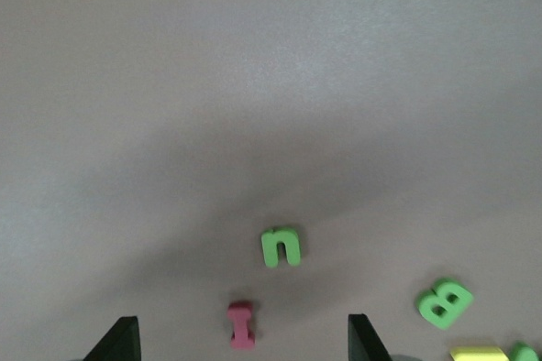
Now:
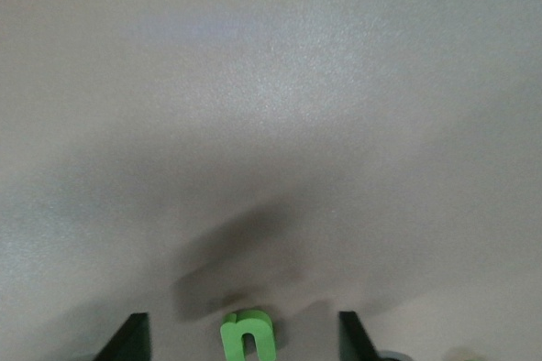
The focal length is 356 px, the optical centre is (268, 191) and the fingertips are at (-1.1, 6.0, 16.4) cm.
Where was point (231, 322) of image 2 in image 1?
[269, 232]
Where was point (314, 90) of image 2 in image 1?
[337, 66]
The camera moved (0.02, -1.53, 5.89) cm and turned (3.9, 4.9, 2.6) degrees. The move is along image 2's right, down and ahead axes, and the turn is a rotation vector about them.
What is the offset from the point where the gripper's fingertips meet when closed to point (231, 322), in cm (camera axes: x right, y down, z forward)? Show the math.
Match in image 1: (269, 232)
Lens distortion: small
Corrected for the turn = (269, 232) rotated by (-3.9, -4.9, -2.6) degrees = (241, 258)
Disparity in y = 258 - 322 = -64 px
Pixels from centre = 258 - 191 = 67 px
Depth = (focal length * move down - pixels from centre * move ahead) / disparity = (356 * (-1.53) - 67 * 5.89) / (-64) = (-544.68 - 394.63) / (-64) = -939.31 / (-64) = 14.7 cm
Right of the camera = (x - centre x) * depth / focal length = (231 - 268) * 14.7 / 356 = -1.5 cm
Down from the camera = (y - centre y) * depth / focal length = (322 - 191) * 14.7 / 356 = 5.4 cm
Offset = (right, down, depth) - fingertips = (-1.5, 5.4, 14.7) - (-1.1, 6.0, 16.4) = (-0.4, -0.6, -1.7) cm
Would the fingertips close on that exact spot? yes
